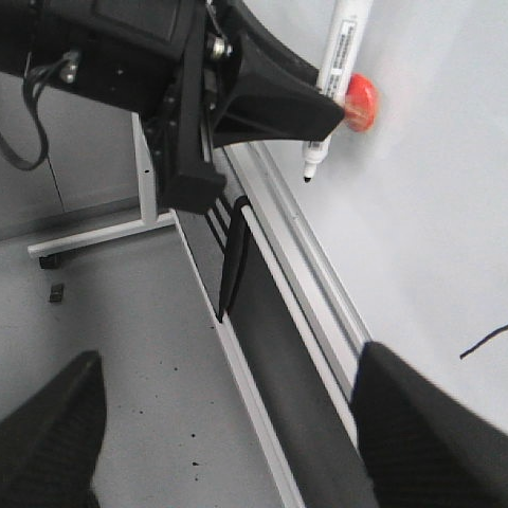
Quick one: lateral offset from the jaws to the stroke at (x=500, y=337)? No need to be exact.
13 cm right
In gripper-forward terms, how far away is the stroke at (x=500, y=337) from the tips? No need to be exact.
12 cm
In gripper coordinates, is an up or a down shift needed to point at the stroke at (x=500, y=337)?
down
